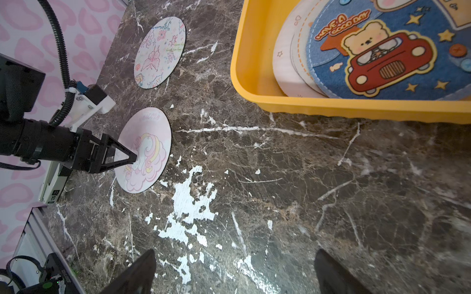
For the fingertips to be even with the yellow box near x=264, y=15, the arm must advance 25.5 cm.
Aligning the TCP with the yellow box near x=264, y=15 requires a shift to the right.
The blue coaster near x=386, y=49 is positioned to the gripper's right.
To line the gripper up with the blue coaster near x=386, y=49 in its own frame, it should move 16.5 cm to the right and 9.7 cm up.
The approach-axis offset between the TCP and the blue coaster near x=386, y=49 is 14.9 cm.
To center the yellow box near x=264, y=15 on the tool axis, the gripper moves 4.1 cm to the right and 14.4 cm up.
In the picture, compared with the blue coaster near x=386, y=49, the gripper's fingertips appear lower.
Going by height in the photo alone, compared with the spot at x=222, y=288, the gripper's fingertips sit higher.
